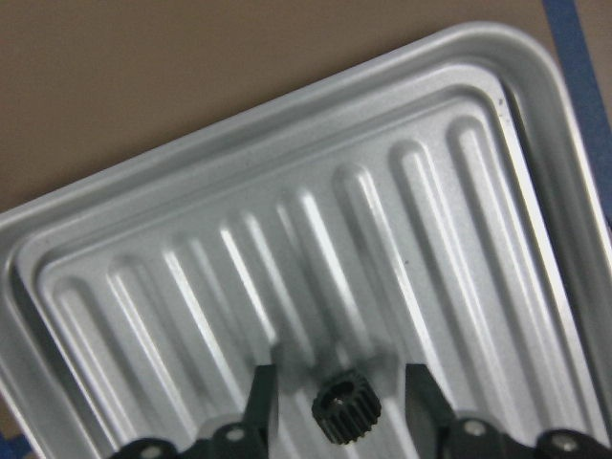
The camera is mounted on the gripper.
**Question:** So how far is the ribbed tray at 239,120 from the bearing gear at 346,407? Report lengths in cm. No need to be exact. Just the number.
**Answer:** 10

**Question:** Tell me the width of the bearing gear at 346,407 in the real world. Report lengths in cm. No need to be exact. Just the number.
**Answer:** 2

